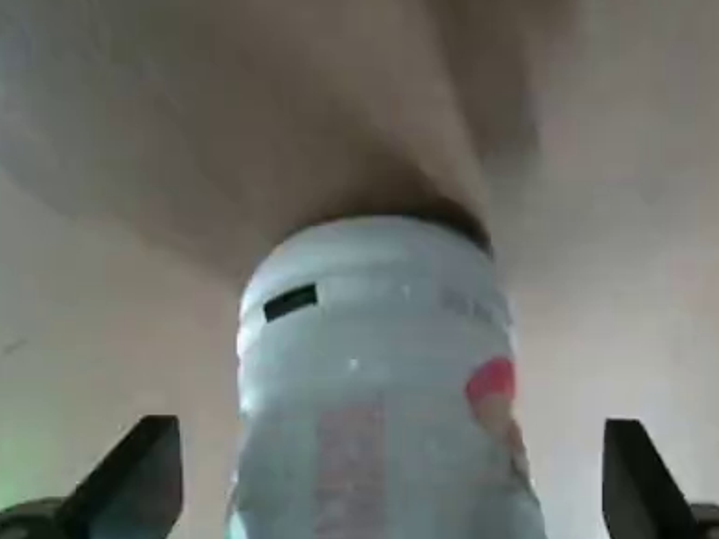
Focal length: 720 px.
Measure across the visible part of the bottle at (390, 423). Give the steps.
Physical size ≈ 5.3 cm
Edges: (243, 423), (516, 423)
Size in pixels = 516 - 243 = 273 px
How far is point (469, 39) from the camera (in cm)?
12.5
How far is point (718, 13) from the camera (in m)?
0.12
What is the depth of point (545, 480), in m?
0.33
